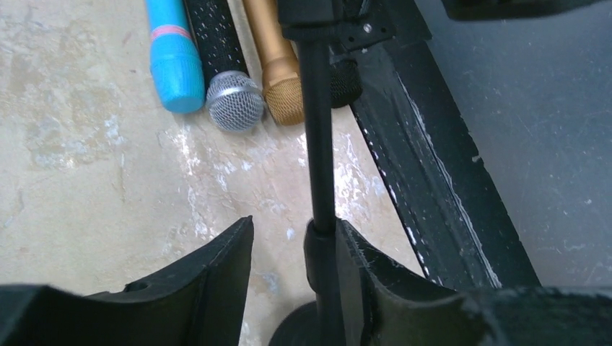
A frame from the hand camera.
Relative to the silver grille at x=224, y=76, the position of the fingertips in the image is lower.
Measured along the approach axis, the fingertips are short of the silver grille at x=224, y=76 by 16.3 cm.
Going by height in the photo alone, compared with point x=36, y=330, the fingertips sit higher.
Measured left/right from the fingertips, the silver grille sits 6.6 cm to the left.
